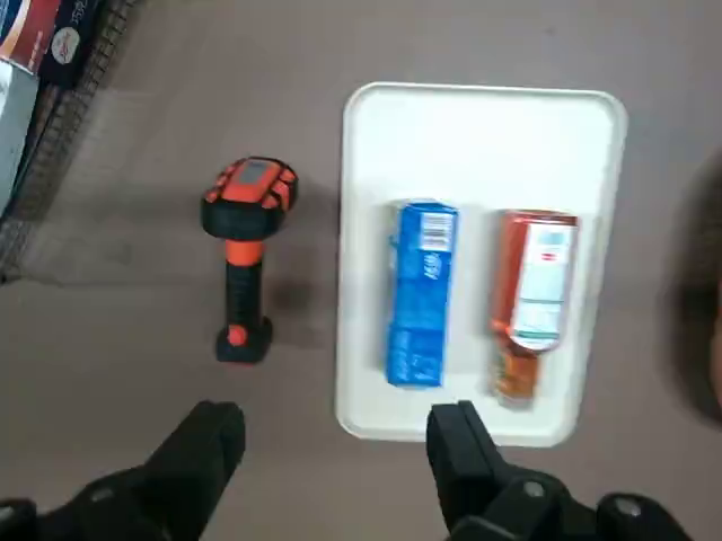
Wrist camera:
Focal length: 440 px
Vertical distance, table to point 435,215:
5.8cm
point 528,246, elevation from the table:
6.0cm
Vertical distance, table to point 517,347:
5.7cm
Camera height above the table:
44.9cm
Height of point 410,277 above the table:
5.7cm
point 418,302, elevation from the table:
5.7cm
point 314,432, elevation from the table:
0.0cm
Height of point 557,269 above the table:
6.0cm
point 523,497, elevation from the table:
37.4cm
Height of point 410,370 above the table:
6.0cm
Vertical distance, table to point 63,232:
0.0cm
